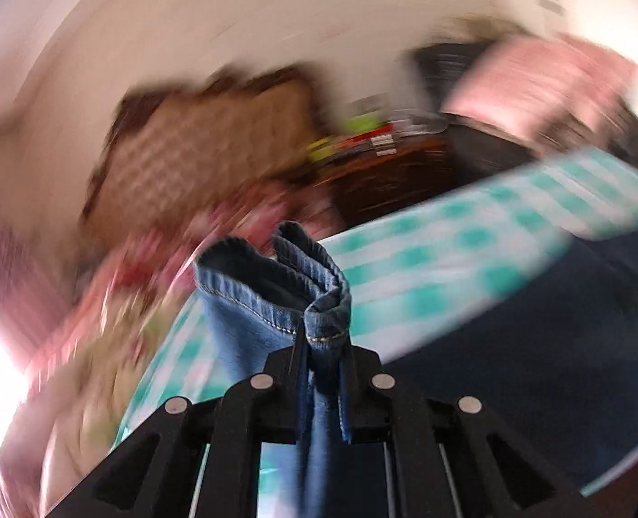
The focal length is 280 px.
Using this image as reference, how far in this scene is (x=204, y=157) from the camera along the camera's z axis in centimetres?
145.2

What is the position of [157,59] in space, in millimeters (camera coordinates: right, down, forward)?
(-984, -1199, 1152)

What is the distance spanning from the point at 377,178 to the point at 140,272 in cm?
121.7

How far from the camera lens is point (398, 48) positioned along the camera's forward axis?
1127 millimetres

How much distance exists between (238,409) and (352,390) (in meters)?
0.03

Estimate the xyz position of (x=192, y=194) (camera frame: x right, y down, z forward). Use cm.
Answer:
(-78.3, -39.9, 158.0)

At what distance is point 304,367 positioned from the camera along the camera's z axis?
9.0 centimetres

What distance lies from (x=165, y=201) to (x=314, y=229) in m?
1.17

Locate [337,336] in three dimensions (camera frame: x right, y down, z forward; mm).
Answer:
(7, 28, 98)

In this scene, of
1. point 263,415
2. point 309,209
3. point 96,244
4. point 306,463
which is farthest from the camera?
point 96,244

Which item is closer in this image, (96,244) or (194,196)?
(194,196)

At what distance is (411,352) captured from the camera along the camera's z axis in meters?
0.30

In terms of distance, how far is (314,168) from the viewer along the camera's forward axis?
4.732 ft

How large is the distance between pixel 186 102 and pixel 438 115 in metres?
1.33

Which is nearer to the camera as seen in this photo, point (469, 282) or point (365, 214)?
point (469, 282)

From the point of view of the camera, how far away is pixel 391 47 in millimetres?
1130

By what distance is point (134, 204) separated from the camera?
1619 millimetres

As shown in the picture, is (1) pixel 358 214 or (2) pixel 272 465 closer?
(2) pixel 272 465

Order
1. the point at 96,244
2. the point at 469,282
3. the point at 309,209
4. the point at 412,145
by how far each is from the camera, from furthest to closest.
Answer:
the point at 96,244
the point at 309,209
the point at 412,145
the point at 469,282

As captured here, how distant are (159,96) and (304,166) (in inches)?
39.12

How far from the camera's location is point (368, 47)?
1.15 metres

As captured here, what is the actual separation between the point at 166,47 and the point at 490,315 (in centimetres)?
191.2

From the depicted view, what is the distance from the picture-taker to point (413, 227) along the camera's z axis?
517mm
